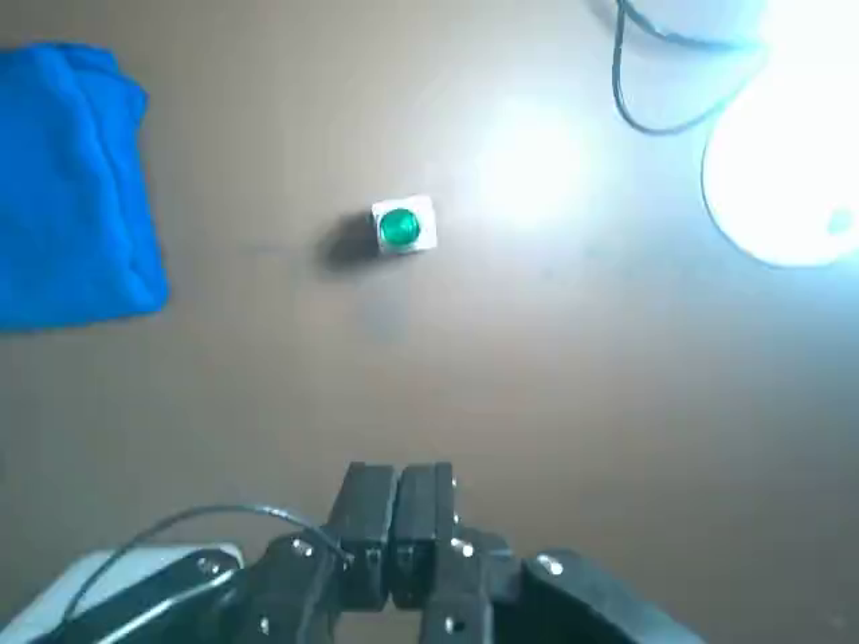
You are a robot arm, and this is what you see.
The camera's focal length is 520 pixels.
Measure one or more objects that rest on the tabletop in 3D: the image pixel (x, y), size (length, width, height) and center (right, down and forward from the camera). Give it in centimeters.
- white cube: [403, 226]; [3.7, 3.5, 7.9]; [-1.5, -6.2, 33.1] cm

